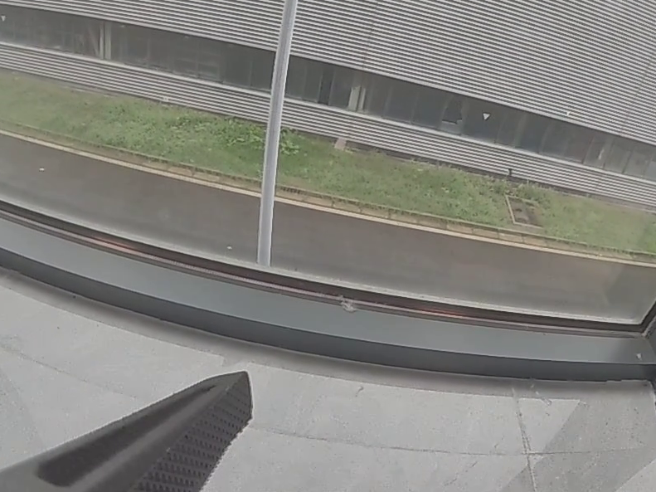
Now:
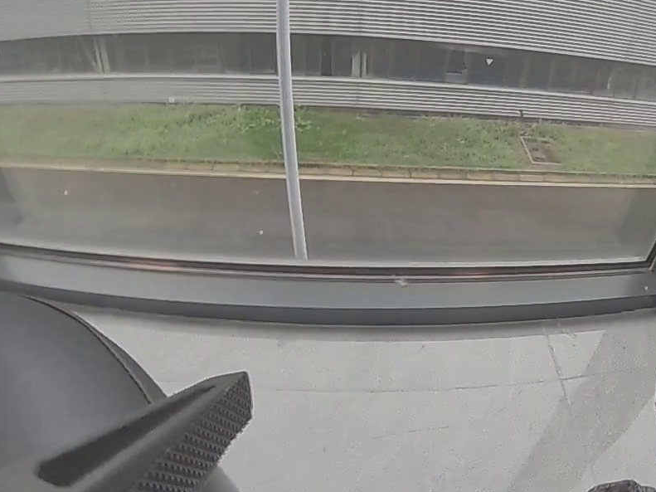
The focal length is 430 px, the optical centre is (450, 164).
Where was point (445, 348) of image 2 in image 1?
[387, 393]
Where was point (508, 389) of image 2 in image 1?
[456, 454]
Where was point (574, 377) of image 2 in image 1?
[543, 453]
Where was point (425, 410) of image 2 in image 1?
[348, 464]
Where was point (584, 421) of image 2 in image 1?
out of view
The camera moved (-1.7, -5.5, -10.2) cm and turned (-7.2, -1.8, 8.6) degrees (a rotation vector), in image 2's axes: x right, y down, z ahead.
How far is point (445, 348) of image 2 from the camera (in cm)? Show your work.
Same point in image 1: (387, 393)
Lens distortion: too large to triangulate
Estimated depth ~ 65.7 cm
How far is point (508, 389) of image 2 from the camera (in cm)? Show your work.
Same point in image 1: (456, 454)
Lens distortion: too large to triangulate
Estimated depth ~ 60.8 cm
